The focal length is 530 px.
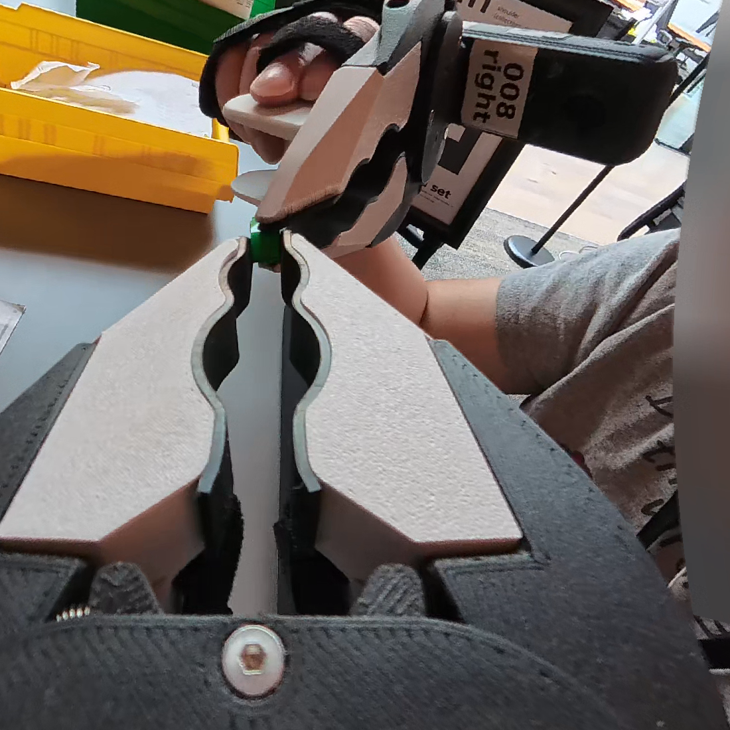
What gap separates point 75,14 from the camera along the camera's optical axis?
70.2 cm

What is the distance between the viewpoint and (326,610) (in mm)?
371

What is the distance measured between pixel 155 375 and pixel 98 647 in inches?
1.66

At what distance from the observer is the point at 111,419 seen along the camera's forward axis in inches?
3.03

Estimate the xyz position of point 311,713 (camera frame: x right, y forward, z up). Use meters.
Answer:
(-0.005, 0.051, -0.030)

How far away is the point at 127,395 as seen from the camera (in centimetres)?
8.1

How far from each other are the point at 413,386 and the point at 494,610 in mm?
34

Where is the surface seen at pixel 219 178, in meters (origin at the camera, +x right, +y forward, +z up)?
(-0.158, 0.541, 0.204)

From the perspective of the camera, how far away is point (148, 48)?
0.576 metres

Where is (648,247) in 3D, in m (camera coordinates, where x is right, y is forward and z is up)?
(0.196, 0.415, 0.088)

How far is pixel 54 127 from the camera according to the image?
1.449ft

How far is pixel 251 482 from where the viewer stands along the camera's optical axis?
417 mm

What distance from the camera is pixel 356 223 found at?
176 millimetres

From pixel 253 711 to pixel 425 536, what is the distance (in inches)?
1.08

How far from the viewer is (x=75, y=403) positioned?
0.257ft
